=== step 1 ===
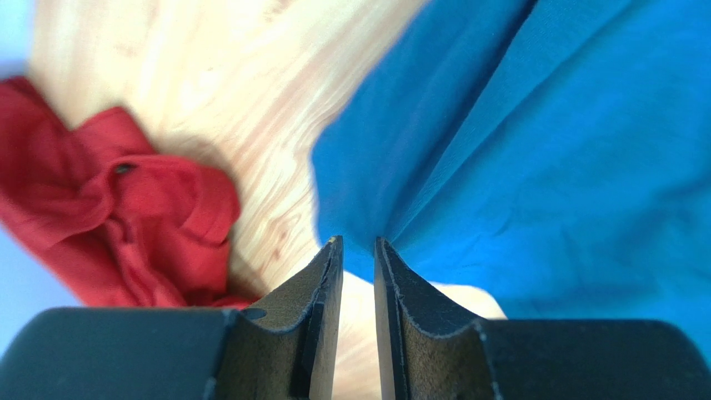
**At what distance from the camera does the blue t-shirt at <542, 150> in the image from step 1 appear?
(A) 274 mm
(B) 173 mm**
B

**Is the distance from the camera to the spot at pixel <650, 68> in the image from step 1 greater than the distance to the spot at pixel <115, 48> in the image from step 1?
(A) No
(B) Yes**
A

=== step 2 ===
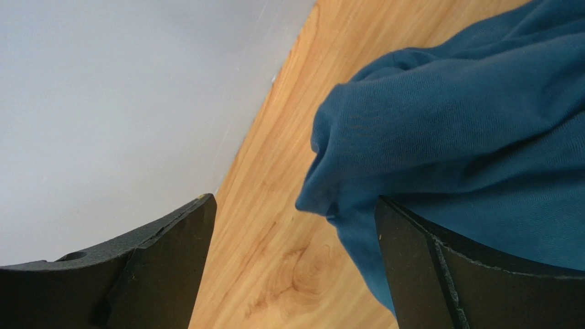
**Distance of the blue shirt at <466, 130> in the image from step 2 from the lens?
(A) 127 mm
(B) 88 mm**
A

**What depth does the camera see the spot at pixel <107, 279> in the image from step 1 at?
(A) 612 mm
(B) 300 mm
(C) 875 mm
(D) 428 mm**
B

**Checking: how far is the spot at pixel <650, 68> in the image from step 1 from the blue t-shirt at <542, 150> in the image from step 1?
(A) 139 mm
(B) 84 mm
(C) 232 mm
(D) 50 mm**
D

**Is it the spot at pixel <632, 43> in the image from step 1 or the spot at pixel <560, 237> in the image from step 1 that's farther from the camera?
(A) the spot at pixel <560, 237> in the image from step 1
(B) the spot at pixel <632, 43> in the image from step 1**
A

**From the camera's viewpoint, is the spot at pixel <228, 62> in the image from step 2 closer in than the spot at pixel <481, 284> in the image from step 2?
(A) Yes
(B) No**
B

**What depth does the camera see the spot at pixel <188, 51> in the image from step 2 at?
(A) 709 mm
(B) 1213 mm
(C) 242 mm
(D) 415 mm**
C

